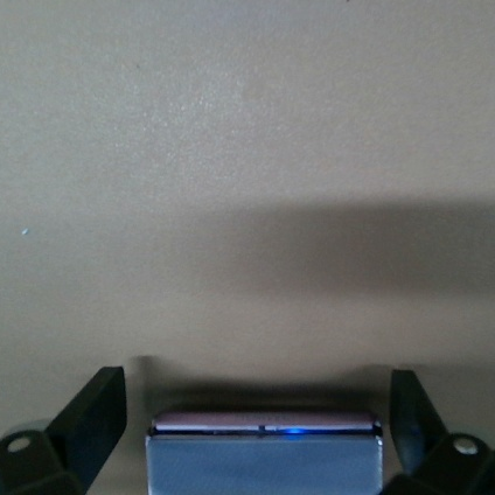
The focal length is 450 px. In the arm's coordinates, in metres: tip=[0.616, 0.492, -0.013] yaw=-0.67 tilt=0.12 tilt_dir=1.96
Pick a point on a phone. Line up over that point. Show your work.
Phone: pixel (262, 448)
Where the gripper would land: (262, 381)
Gap right in the image ~ 0.004 m
Gap up in the image ~ -0.010 m
Image right, in the arm's axes = (cos(yaw), sin(yaw)) = (cos(-0.67), sin(-0.67)) = (0.784, -0.621)
Image up, in the arm's axes = (-sin(yaw), cos(yaw)) = (0.621, 0.784)
Move = gap right * image right + gap up * image up = 0.004 * (0.784, -0.621) + (-0.010) * (0.621, 0.784) = (-0.003, -0.010) m
Target = tip + move = (0.616, 0.492) + (-0.003, -0.010) = (0.613, 0.482) m
Length of the move = sqrt((-0.003)**2 + (-0.010)**2) = 0.010 m
Lined up already (within 0.02 m)? 0.010 < 0.02, so yes
